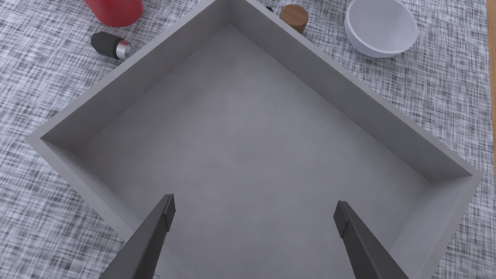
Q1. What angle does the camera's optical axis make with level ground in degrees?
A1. 72

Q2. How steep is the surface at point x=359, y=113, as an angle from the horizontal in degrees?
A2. 90

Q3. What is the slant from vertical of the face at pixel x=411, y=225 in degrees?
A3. 0

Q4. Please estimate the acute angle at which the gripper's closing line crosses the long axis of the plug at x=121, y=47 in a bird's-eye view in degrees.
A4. 16

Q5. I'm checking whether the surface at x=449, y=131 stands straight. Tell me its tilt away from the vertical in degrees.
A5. 90

